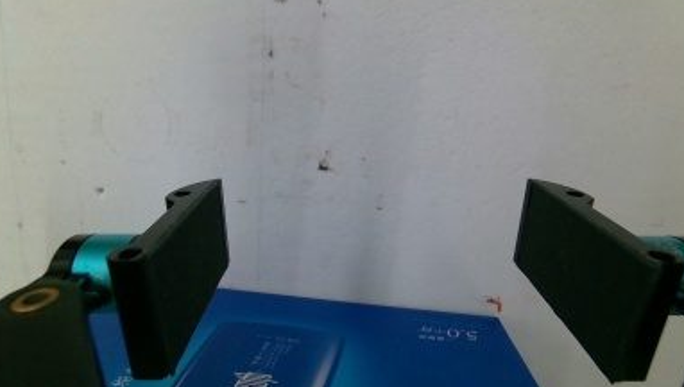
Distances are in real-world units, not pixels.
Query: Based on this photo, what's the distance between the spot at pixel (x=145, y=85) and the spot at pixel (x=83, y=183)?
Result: about 0.082 meters
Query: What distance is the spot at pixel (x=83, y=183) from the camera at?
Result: about 0.262 meters
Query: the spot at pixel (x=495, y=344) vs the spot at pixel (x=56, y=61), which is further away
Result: the spot at pixel (x=56, y=61)
